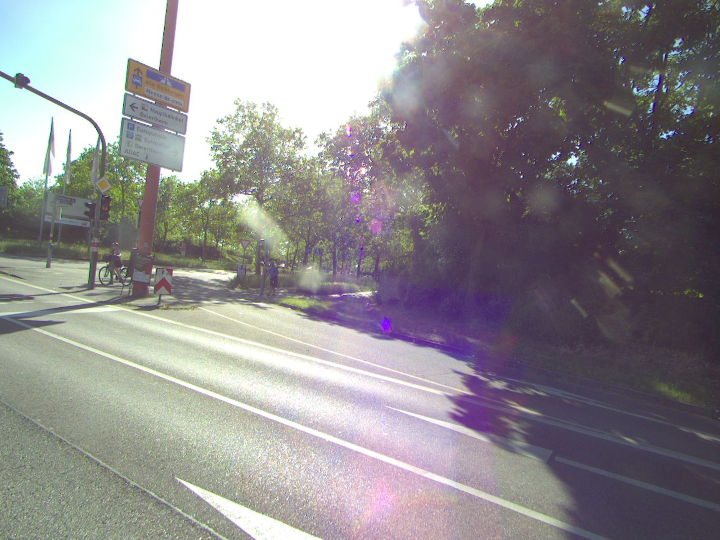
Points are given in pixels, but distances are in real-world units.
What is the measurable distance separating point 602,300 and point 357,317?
7.66 meters

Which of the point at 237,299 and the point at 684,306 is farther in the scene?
the point at 237,299

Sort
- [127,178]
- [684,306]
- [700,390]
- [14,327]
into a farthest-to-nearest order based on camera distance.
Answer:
1. [127,178]
2. [684,306]
3. [700,390]
4. [14,327]

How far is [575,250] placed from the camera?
15.8 m

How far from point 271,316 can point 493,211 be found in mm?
7623

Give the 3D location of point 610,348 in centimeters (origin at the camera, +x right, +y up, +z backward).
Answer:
(671, -202, -1181)

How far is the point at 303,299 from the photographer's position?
21.6 m

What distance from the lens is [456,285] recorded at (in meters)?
17.0

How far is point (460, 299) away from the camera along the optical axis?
1559 cm

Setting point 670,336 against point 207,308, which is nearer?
point 670,336

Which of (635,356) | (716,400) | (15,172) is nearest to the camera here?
(716,400)

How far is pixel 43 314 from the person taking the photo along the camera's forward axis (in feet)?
29.5

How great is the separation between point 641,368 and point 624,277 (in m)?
5.05

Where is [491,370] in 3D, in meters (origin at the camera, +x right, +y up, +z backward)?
(2.94, -2.15, -9.83)

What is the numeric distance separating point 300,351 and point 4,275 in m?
14.0

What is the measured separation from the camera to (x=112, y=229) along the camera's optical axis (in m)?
75.8

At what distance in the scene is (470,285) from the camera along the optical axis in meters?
15.1

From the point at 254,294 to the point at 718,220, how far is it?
66.3 ft

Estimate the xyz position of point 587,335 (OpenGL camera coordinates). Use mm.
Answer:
(6211, -1707, -12058)

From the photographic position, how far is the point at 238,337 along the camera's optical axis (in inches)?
374

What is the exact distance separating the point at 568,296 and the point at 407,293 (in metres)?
5.58

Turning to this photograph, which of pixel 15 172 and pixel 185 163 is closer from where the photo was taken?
pixel 185 163

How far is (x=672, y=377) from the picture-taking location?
10.2m
